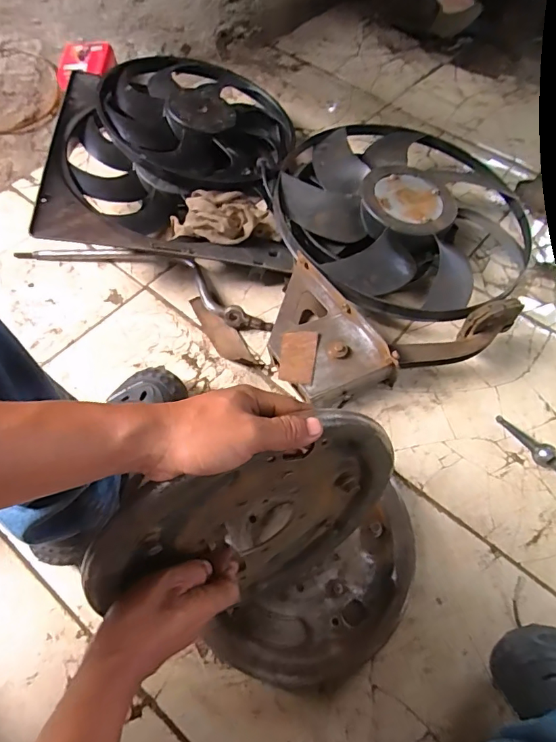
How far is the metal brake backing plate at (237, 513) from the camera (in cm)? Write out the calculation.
Endpoints: (81, 584), (394, 453)
Physical size ≈ 32.8 cm
Size in pixels = √((394 - 81)² + (584 - 453)²) = 339 px
Focal length ≈ 450 px
Depth = focal length · physical size / size in pixels = 450 · 32.8 / 339 = 43.5 cm
